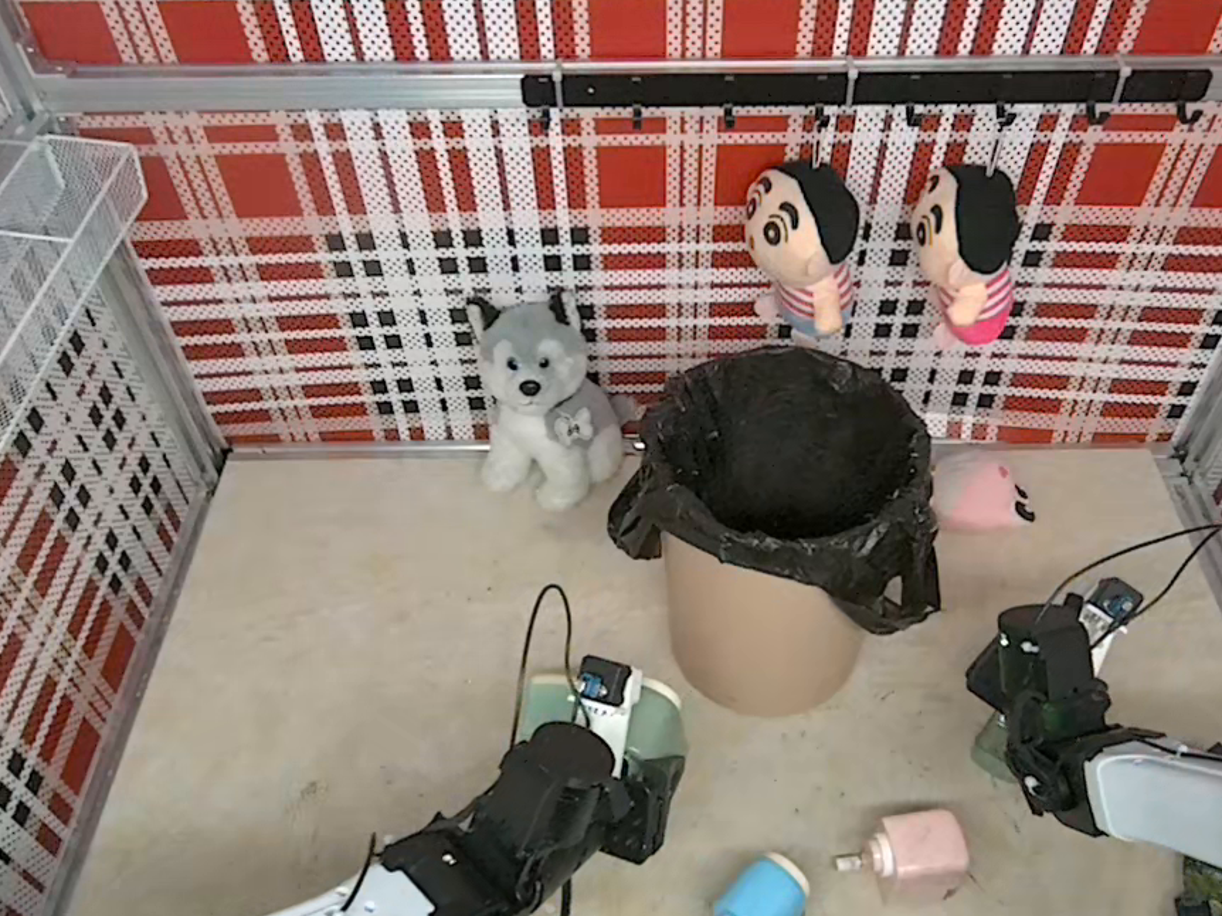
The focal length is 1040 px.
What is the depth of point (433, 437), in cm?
129.0
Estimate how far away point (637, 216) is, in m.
1.052
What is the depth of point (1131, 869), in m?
0.911
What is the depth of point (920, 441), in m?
0.851
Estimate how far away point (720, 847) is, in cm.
92.6
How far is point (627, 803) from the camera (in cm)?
74.9
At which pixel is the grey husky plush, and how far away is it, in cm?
(556, 431), 111.0 cm
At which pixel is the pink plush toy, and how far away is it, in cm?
(985, 498), 109.6 cm
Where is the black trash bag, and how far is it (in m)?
(791, 457), 0.988 m
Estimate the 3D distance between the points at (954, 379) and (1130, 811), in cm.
69.1
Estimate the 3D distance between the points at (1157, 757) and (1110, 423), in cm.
71.8
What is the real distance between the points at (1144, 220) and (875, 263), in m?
0.270
